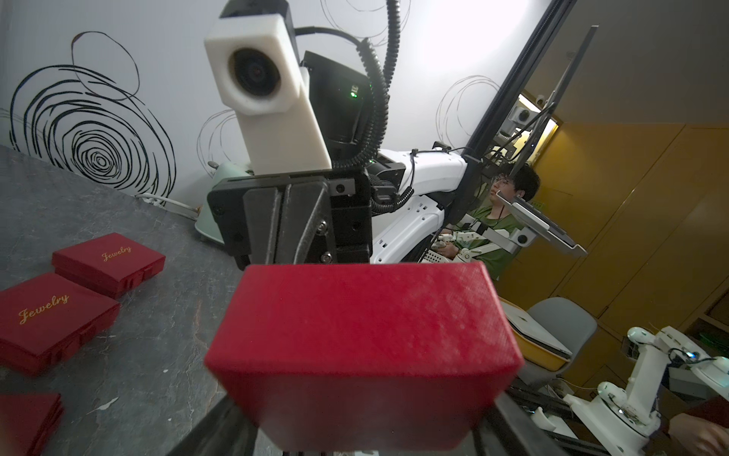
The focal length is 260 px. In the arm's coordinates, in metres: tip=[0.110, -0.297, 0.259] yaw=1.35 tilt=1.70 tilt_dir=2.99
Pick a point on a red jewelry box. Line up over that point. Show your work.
Red jewelry box: pixel (110, 263)
Going straight down, the gripper lands at: (362, 374)
Error right in the picture ≈ -0.274 m
Error up in the picture ≈ 0.245 m
Picture right, in the arm's axes = (cos(yaw), sin(yaw)) = (cos(1.35), sin(1.35)) = (0.219, 0.976)
Picture up, in the arm's axes = (-sin(yaw), cos(yaw)) = (-0.976, 0.219)
Move = error right × picture right + error up × picture up = -0.274 × (0.219, 0.976) + 0.245 × (-0.976, 0.219) = (-0.299, -0.214) m
Target = tip + move = (0.110, -0.297) + (-0.299, -0.214) = (-0.189, -0.511) m
Length of the move = √((-0.299)² + (-0.214)²) = 0.368 m
Lined up before moving (within 0.02 m)? 0.368 ≥ 0.02, so no
